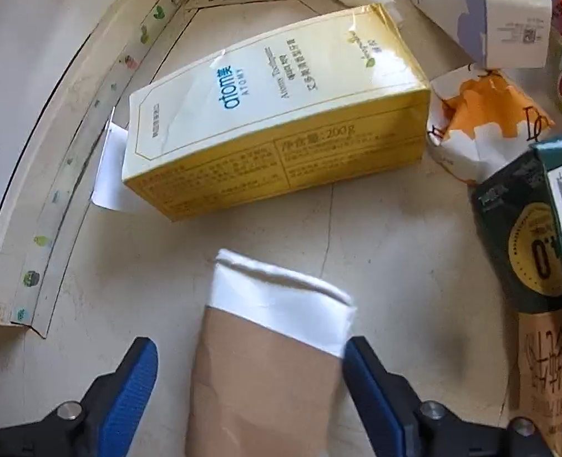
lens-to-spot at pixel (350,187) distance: 13.1 centimetres
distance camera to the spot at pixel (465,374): 10.3 centimetres
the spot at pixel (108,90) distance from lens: 16.9 centimetres
